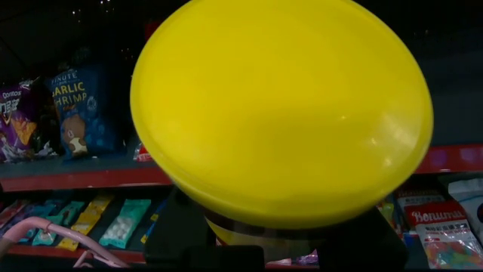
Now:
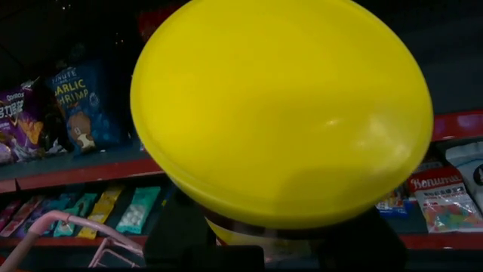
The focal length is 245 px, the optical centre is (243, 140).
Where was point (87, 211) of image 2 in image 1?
[72, 220]
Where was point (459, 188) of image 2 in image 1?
[463, 225]
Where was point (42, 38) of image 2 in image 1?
[48, 40]
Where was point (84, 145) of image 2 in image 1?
[76, 150]
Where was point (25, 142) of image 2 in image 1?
[15, 142]
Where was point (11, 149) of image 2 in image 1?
[0, 149]
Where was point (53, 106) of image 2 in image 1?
[50, 108]
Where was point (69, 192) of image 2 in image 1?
[55, 198]
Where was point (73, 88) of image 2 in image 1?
[72, 90]
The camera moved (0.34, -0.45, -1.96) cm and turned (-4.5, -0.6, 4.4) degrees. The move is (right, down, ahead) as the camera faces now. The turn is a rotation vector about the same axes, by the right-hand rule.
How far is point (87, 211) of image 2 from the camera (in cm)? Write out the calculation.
Same point in image 1: (72, 220)
Lens distortion: small
Corrected for the turn = (72, 220) rotated by (4.5, 0.6, -4.4) degrees = (85, 211)
Parallax in x = 85 − 87 = -2 px, too small to triangulate
Depth by eye ≈ 106.5 cm
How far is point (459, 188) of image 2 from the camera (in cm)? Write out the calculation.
Same point in image 1: (463, 225)
Lens distortion: small
Corrected for the turn = (463, 225) rotated by (4.5, 0.6, -4.4) degrees = (468, 188)
Parallax in x = 468 − 459 = 9 px, too small to triangulate
Depth by eye ≈ 62.4 cm
